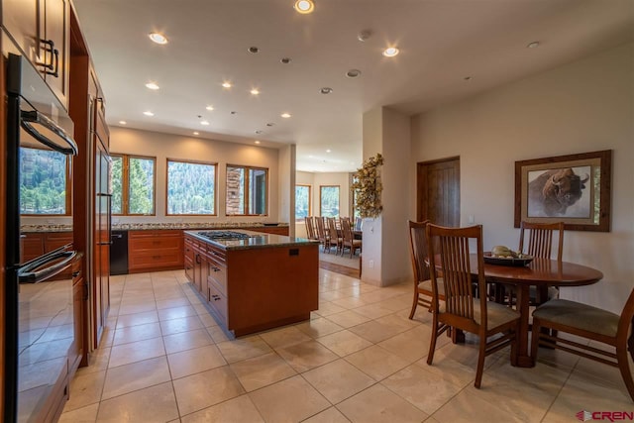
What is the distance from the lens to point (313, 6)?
7.40 feet

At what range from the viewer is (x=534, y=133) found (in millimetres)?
3475

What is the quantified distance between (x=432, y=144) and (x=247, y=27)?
338 cm

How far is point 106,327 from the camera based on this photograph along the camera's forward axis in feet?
9.32

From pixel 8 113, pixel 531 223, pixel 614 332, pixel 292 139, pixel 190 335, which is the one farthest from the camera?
pixel 292 139

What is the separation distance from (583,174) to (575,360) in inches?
78.3

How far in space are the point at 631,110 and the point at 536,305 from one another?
219 centimetres

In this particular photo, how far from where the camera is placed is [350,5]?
2.24 meters

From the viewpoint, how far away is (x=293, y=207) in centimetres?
703

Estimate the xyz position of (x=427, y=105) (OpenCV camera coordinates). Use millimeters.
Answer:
(1745, -1674, 4406)

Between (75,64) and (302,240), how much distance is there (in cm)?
236

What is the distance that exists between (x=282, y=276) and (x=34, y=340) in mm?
1869

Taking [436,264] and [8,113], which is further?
[436,264]

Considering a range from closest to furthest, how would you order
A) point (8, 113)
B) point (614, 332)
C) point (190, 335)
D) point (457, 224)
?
point (8, 113) → point (614, 332) → point (190, 335) → point (457, 224)

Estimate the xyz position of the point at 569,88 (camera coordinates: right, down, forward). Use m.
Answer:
(2.88, -1.40, 3.18)

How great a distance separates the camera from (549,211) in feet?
10.9

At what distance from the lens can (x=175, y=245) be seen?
551 centimetres

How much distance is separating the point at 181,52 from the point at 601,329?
167 inches

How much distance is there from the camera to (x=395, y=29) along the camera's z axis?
2.53m

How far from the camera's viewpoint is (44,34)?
131cm

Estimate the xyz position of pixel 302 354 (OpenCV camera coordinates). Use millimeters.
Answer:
(-120, 1197, 2340)

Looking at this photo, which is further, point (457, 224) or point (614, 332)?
point (457, 224)

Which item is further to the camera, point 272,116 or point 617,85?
point 272,116
